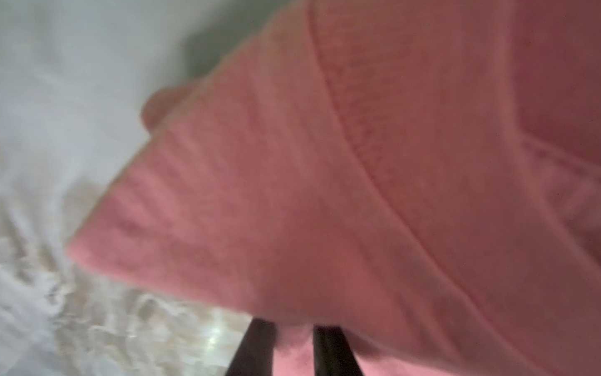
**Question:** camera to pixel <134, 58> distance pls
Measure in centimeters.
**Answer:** About 6.4 cm from the camera.

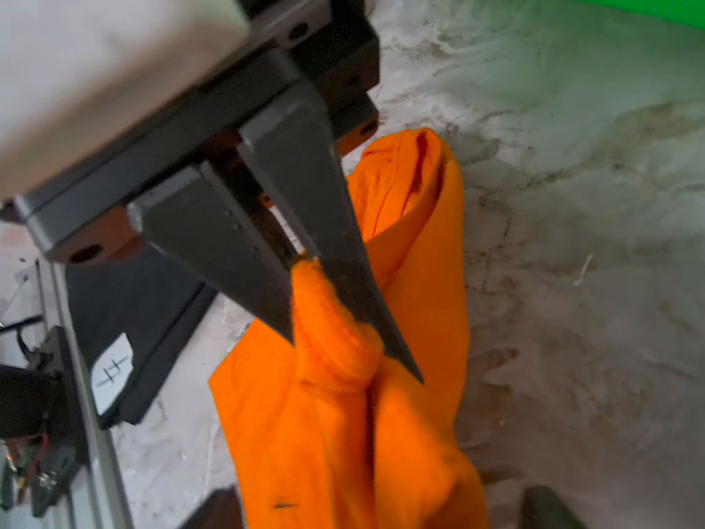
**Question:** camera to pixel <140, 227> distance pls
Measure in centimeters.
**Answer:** About 10.0 cm from the camera.

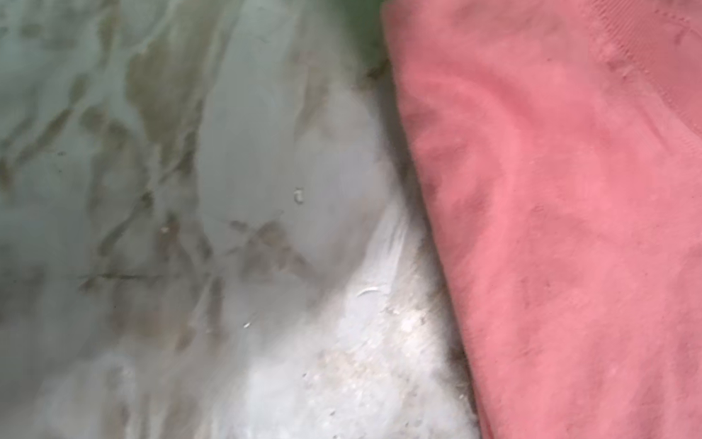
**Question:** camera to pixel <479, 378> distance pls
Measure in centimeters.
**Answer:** About 15.0 cm from the camera.

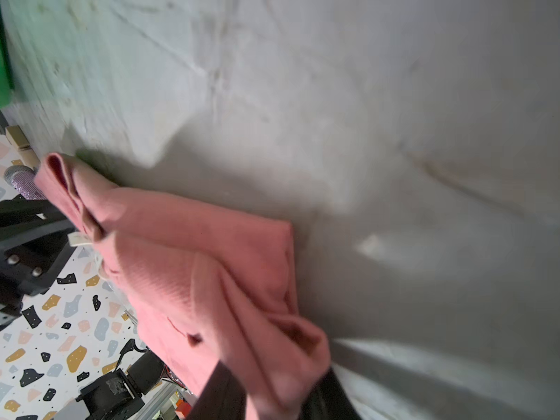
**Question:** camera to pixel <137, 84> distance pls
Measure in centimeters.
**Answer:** About 8.7 cm from the camera.

